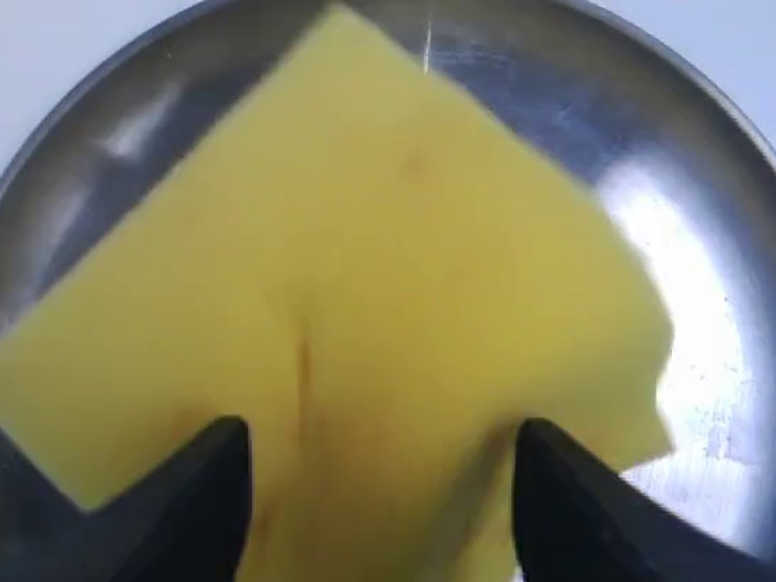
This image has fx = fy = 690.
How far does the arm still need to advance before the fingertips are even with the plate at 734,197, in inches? about 3.6 inches
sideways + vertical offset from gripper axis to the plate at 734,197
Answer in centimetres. right by 9.9 centimetres; up by 3.5 centimetres
